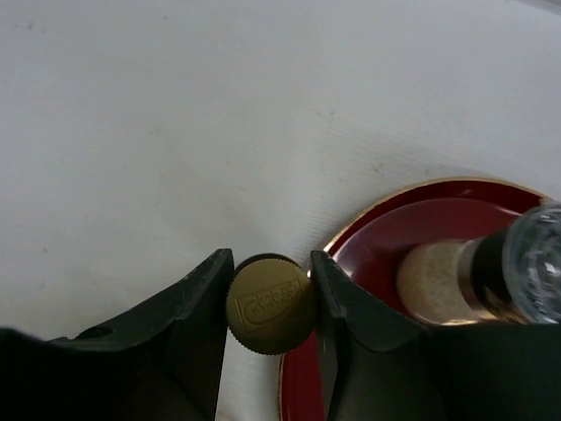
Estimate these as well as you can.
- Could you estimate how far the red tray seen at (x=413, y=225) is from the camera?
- 0.310 metres or so.
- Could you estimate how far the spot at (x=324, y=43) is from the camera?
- 0.341 metres or so.
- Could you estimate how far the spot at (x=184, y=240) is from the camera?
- 0.289 metres or so.
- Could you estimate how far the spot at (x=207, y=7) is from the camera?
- 0.335 metres or so.
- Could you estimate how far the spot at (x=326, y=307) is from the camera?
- 0.097 metres or so.
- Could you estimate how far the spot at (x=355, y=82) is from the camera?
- 0.337 metres or so.
